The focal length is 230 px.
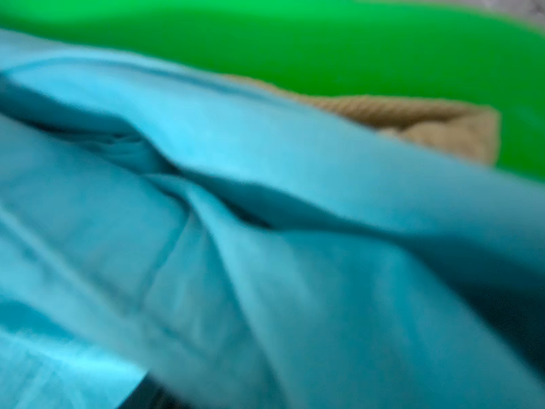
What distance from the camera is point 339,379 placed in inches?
2.68

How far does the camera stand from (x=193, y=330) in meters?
0.08

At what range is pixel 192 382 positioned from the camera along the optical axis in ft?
0.23

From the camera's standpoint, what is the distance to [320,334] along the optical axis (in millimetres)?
76

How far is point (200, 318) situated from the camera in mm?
86

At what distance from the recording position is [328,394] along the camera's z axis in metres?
0.07

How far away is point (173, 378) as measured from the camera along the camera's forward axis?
0.07 metres

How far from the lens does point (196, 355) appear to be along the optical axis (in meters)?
0.07

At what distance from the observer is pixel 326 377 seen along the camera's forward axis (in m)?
0.07
